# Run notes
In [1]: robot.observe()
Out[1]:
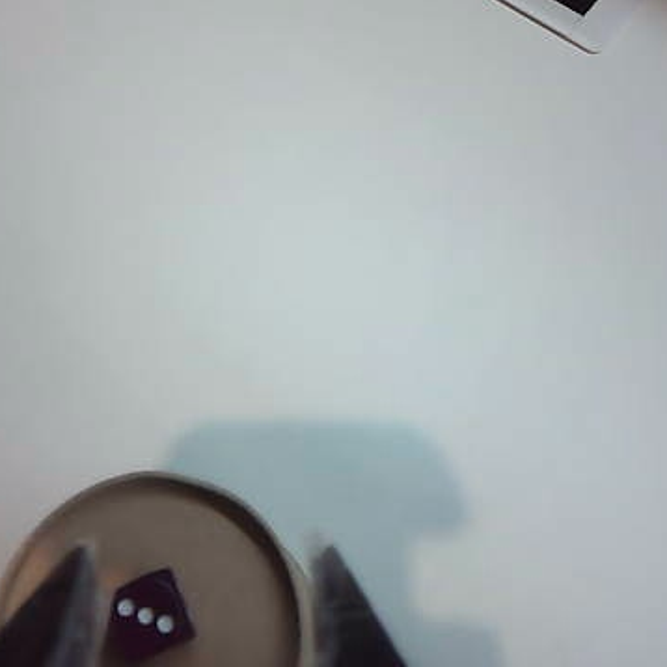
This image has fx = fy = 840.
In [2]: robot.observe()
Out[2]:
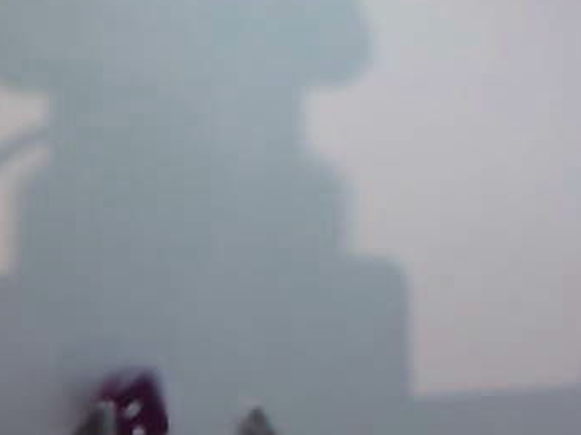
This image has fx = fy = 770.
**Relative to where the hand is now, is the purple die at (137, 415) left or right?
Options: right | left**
left

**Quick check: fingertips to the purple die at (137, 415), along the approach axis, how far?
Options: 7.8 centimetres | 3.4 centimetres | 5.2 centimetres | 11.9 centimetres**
3.4 centimetres

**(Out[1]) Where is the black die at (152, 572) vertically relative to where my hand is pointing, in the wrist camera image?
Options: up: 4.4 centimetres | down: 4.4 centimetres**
down: 4.4 centimetres

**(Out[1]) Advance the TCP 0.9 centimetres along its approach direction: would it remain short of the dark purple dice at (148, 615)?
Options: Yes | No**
Yes

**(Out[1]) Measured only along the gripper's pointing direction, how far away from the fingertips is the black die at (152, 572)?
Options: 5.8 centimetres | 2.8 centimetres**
2.8 centimetres

